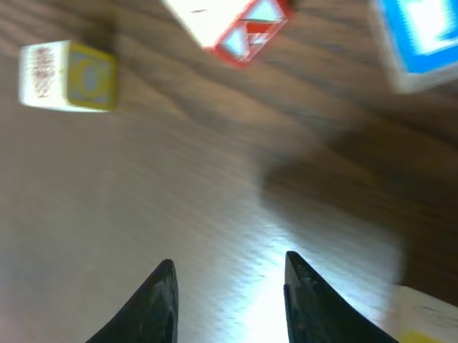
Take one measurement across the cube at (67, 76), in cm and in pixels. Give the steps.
True size: about 3.1 cm
Endpoints: (67, 41), (67, 110)
Size in pixels = 110 - 41 = 69 px
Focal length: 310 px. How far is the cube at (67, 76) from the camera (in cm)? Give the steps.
Distance = focal length * true size / size in pixels = 310 * 3.1 / 69 = 13.9 cm
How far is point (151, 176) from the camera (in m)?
0.158
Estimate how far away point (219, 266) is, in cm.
14.2
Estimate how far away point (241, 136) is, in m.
0.135
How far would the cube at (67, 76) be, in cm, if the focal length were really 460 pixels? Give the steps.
Distance = focal length * true size / size in pixels = 460 * 3.1 / 69 = 20.7 cm
